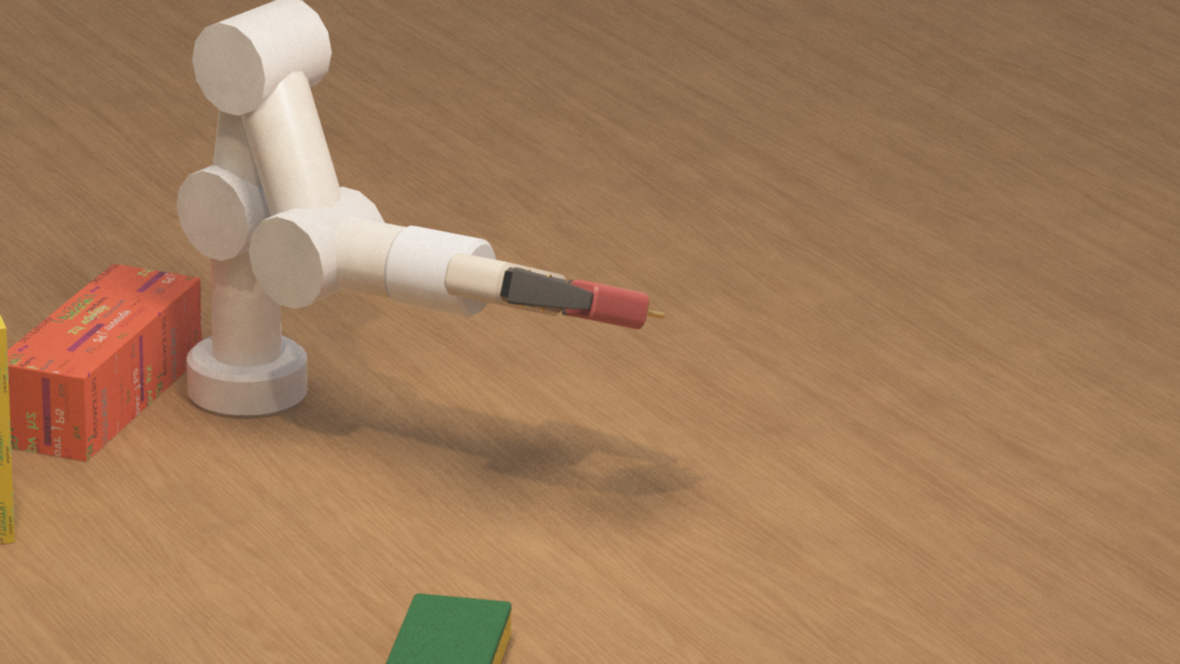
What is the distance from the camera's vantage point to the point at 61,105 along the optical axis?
11.259 ft

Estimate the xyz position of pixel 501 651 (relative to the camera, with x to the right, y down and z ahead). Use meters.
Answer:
(-0.058, 0.210, 2.487)

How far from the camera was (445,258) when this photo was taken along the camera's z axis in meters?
2.655

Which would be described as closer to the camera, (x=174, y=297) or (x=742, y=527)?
(x=742, y=527)

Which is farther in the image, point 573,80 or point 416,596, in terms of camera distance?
point 573,80

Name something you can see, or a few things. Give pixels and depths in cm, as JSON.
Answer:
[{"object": "charger", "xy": [614, 306], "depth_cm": 260.2}]

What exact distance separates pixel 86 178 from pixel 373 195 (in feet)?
0.822

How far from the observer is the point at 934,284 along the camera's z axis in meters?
3.098

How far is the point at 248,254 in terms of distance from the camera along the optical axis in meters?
2.793

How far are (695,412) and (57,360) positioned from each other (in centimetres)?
48.0

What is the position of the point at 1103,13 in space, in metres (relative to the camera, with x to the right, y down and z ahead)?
(0.508, -0.316, 3.744)

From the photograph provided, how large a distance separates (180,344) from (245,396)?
0.095 m

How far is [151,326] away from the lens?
2.826 meters

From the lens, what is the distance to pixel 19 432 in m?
2.762

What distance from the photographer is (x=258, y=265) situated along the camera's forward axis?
2.718 metres

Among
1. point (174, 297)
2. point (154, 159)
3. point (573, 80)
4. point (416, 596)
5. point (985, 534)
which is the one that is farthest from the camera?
point (573, 80)

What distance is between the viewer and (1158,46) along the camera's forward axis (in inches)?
143.91

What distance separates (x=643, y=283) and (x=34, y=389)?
56.8 cm
